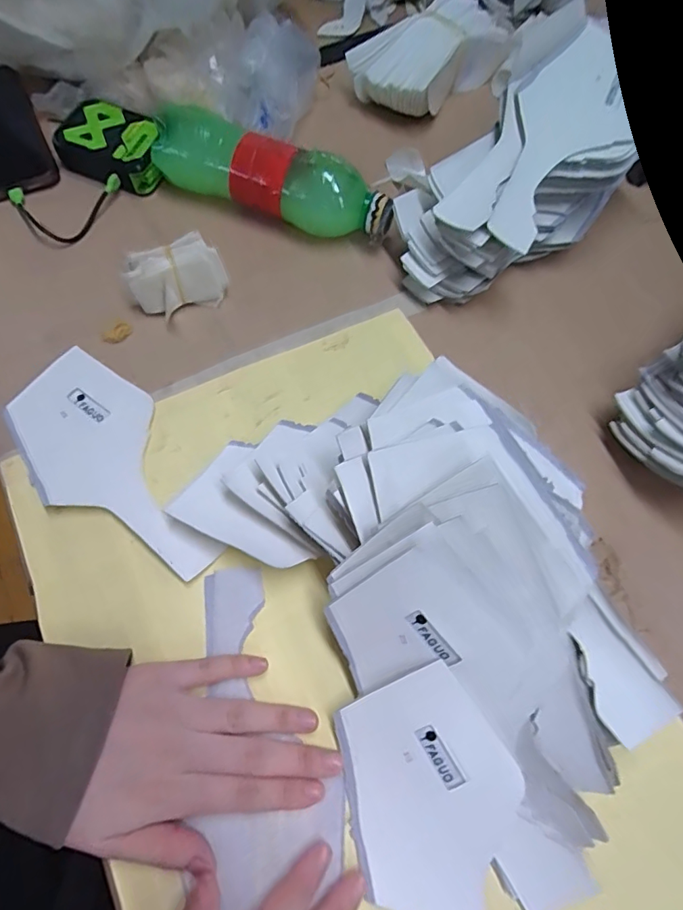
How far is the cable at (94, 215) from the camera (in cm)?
41.6
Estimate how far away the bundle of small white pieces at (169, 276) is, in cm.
37.3
